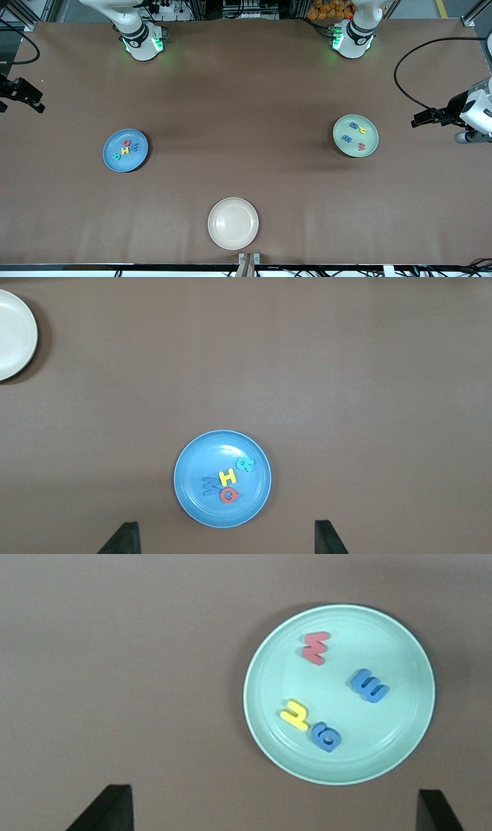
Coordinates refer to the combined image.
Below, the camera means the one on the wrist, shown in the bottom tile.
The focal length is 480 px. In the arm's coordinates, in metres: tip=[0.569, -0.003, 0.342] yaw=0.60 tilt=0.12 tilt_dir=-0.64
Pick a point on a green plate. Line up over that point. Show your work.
Green plate: pixel (394, 737)
Spot straight below the gripper: (283, 626)
Gap right in the image ≈ 0.117 m
Gap up in the image ≈ -0.127 m
Image right, in the arm's axes = (cos(yaw), sin(yaw)) = (cos(0.60), sin(0.60)) = (0.825, 0.565)
Image up, in the arm's axes = (-sin(yaw), cos(yaw)) = (-0.565, 0.825)
Move = gap right · image right + gap up · image up = 0.117 · (0.825, 0.565) + (-0.127) · (-0.565, 0.825) = (0.168, -0.039) m
Goal = tip + move = (0.569, -0.003) + (0.168, -0.039) = (0.737, -0.042) m
Distance to move = √(0.168² + (-0.039)²) = 0.172 m
Lined up before moving (within 0.02 m)? 0.172 ≥ 0.02, so no
